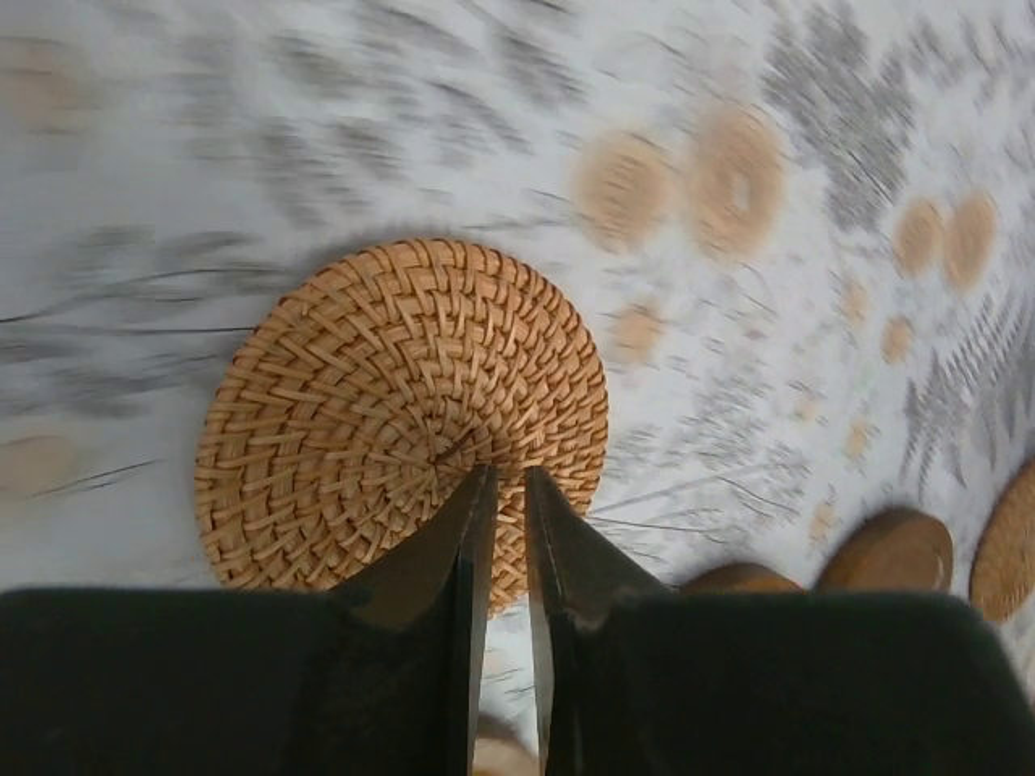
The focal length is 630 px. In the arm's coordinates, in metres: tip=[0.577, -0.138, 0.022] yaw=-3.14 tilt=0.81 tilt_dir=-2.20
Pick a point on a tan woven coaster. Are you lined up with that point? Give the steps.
Tan woven coaster: pixel (426, 359)
Where the gripper would land, going straight down: (505, 474)
Offset right in the picture ≈ -0.018 m
Offset up in the picture ≈ 0.029 m
Picture right, in the arm's axes = (cos(yaw), sin(yaw)) = (cos(-3.14), sin(-3.14)) = (-1.000, -0.002)
Picture up, in the arm's axes = (-sin(yaw), cos(yaw)) = (0.002, -1.000)
Move = offset right * picture right + offset up * picture up = -0.018 * (-1.000, -0.002) + 0.029 * (0.002, -1.000) = (0.018, -0.029) m
Target = tip + move = (0.577, -0.138) + (0.018, -0.029) = (0.595, -0.167) m
Length of the move = sqrt(0.018^2 + (-0.029)^2) = 0.034 m
Lined up (within 0.02 m)? 0.034 >= 0.02, so no
